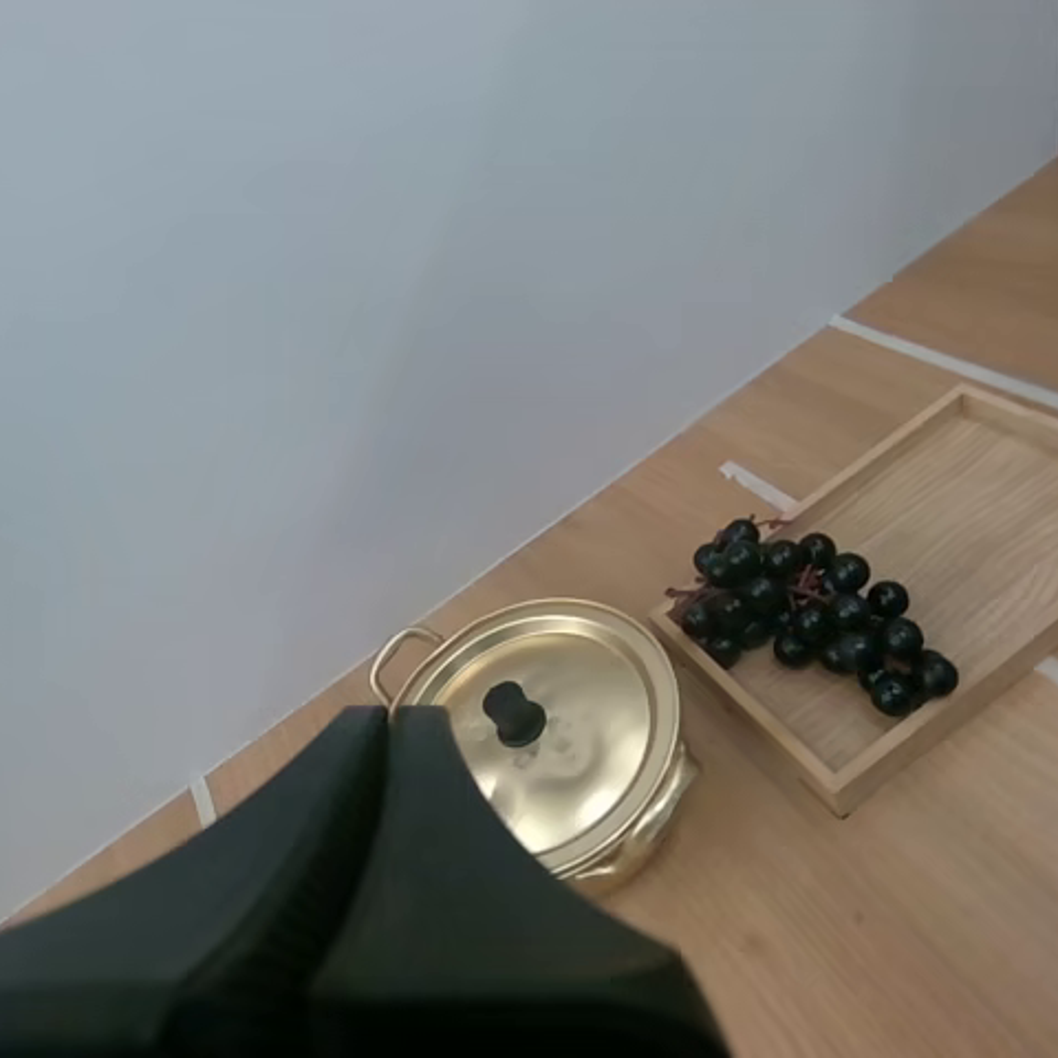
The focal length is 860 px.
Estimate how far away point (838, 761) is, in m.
0.437
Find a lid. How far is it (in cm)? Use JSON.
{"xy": [554, 688], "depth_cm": 46.0}
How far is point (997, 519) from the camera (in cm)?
49.6
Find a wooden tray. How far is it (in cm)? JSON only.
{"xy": [1015, 519], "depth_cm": 49.1}
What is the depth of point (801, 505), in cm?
54.4
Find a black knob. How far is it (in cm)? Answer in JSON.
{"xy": [521, 717], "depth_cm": 43.4}
